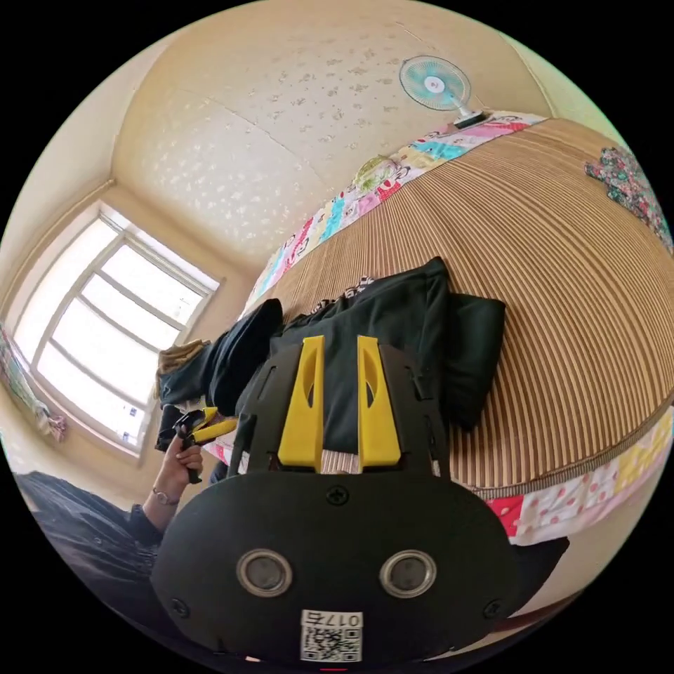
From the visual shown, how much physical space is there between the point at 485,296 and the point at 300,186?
1.52 m

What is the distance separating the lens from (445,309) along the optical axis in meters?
0.22

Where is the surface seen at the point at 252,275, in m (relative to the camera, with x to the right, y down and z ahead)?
(-0.930, -0.743, 1.943)

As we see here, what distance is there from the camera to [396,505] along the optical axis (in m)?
0.04

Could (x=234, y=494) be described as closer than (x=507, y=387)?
Yes

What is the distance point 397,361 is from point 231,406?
1.898ft

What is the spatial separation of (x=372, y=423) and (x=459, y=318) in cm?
20.5

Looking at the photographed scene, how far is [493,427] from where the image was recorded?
143 mm

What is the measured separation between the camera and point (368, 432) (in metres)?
0.07

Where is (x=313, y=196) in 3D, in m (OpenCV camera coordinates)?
(-0.185, -1.096, 1.218)

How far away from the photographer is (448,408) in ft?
0.57

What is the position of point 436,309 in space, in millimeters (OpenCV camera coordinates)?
(120, -43, 223)

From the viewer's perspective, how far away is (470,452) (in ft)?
0.48

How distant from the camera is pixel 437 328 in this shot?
0.21 m

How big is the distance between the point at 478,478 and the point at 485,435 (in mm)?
41

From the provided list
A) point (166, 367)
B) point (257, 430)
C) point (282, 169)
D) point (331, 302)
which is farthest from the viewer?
point (282, 169)

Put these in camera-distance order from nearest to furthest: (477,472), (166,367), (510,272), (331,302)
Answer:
(477,472) → (510,272) → (331,302) → (166,367)

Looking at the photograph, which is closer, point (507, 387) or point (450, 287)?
point (507, 387)

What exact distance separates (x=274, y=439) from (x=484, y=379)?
7.72 inches

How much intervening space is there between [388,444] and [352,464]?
0.20m

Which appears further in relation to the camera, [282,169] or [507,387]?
[282,169]

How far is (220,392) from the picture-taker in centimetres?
50.9

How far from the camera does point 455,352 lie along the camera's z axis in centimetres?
19.9
